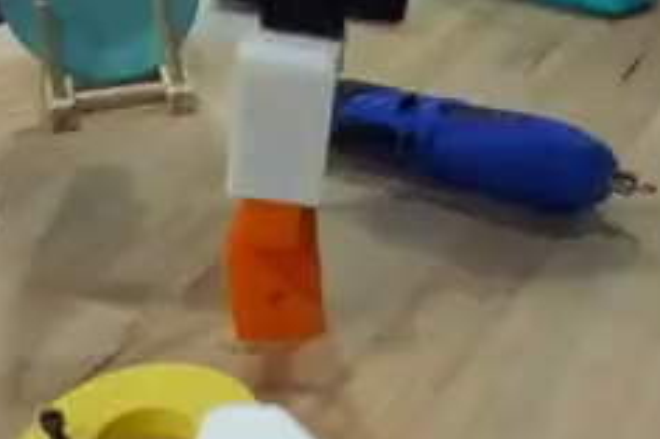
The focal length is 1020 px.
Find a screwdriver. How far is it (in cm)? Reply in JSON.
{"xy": [507, 155], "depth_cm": 51.5}
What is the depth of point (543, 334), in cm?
45.4
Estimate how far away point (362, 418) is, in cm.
40.8
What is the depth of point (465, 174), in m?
0.530
